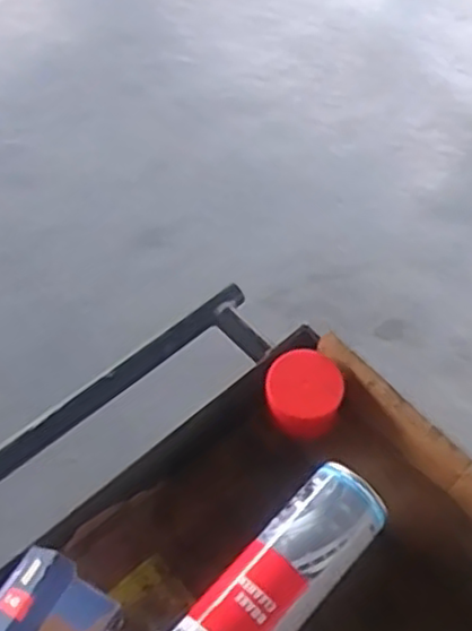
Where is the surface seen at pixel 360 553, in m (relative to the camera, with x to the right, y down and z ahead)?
(0.098, 0.188, 0.604)

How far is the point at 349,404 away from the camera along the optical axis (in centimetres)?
67.2

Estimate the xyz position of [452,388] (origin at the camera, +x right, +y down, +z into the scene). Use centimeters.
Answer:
(46.6, 15.7, 164.8)

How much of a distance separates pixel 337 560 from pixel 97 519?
0.199 metres

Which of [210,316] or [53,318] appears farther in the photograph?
[53,318]

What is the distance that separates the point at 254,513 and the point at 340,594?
0.101 metres

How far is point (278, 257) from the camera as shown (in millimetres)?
1763

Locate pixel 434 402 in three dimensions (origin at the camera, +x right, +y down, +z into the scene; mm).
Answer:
(426, 186, 1644)

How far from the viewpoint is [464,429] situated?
161.0 centimetres

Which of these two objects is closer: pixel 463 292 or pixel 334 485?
pixel 334 485

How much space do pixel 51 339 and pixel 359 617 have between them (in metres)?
1.194

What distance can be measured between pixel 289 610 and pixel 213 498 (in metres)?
0.132

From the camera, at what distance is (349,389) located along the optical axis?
667 mm

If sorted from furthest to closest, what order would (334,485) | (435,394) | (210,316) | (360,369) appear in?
(435,394) → (210,316) → (360,369) → (334,485)

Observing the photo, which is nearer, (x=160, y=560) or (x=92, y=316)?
(x=160, y=560)

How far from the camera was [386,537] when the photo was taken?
631 millimetres

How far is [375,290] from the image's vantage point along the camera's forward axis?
1764mm

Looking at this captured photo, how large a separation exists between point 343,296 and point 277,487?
3.672 ft

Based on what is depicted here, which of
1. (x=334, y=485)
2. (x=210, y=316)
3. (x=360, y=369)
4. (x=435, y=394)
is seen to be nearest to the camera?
(x=334, y=485)

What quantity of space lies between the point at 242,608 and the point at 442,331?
126.4cm

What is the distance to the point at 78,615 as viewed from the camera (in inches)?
19.67

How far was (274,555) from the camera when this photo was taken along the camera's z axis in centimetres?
57.6

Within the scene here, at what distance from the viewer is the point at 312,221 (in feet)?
5.960
